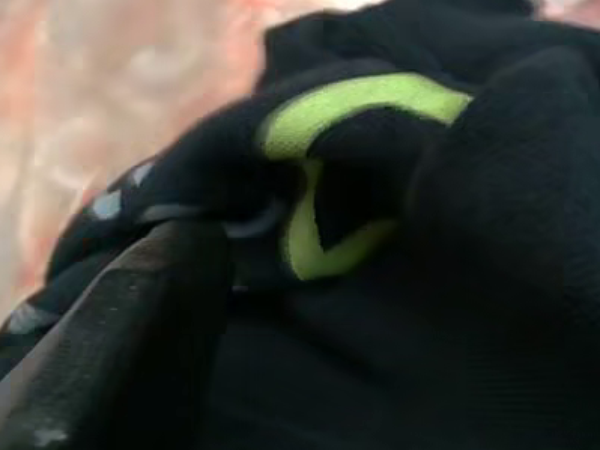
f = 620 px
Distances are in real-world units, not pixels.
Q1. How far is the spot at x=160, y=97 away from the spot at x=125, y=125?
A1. around 0.9in

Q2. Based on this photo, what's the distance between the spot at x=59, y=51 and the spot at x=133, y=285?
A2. around 12.8in

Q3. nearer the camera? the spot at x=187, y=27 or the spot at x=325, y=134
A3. the spot at x=325, y=134

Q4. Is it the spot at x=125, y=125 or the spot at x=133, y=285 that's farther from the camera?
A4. the spot at x=125, y=125

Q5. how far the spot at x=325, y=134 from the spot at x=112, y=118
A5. around 9.6in

